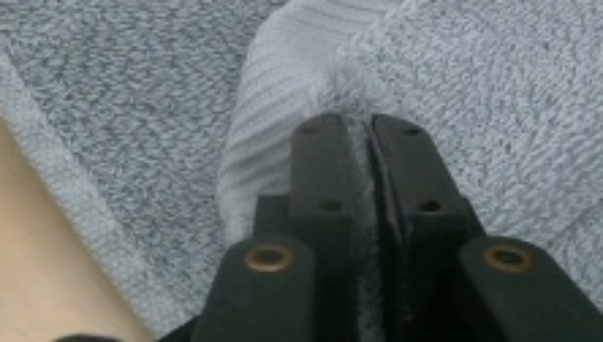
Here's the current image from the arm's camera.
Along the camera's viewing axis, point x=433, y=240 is 8 cm out.
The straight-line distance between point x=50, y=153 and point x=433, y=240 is 6 cm.
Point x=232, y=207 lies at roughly 10 cm from the camera.
